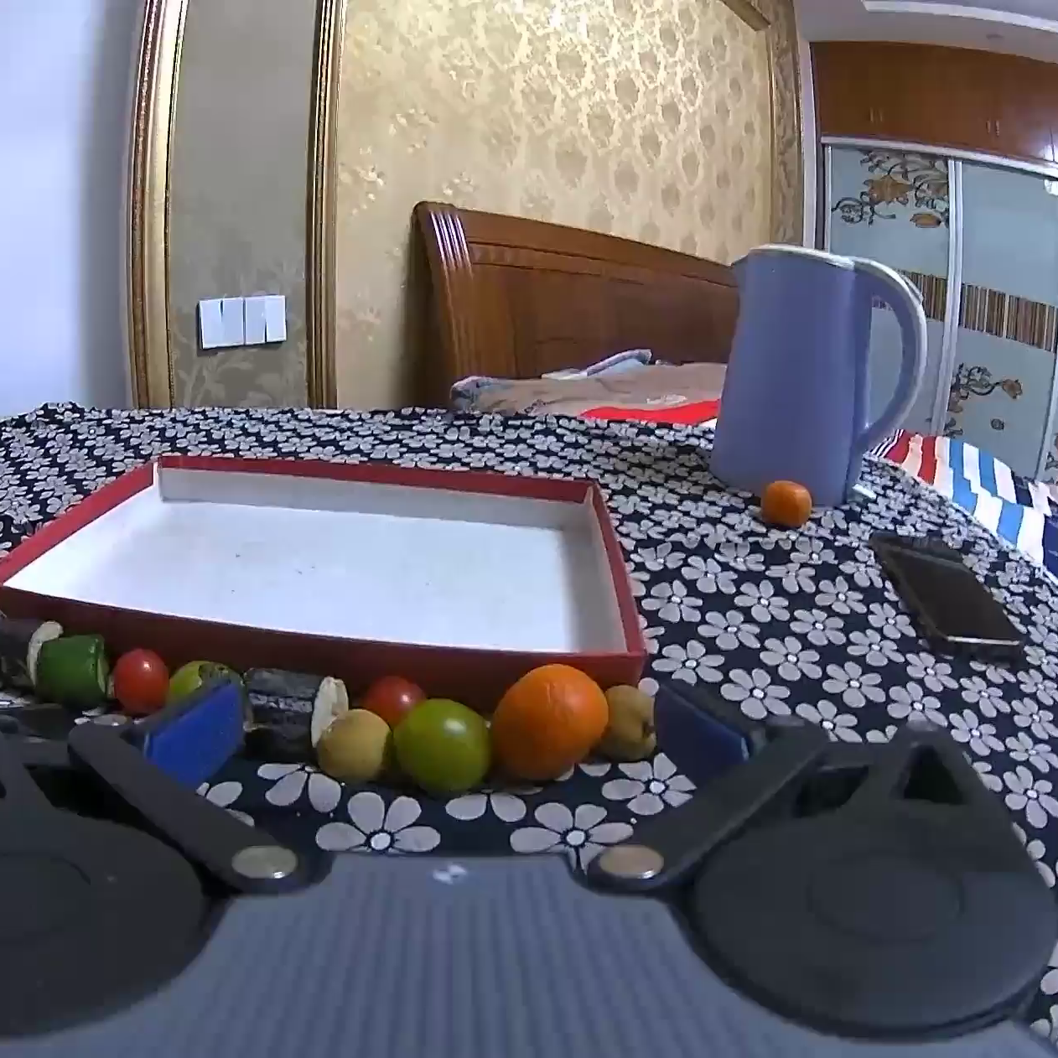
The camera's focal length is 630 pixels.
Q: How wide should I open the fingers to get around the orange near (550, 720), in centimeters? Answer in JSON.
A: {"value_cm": 4.4}
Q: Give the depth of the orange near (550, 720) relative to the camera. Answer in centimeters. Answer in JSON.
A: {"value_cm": 19.8}
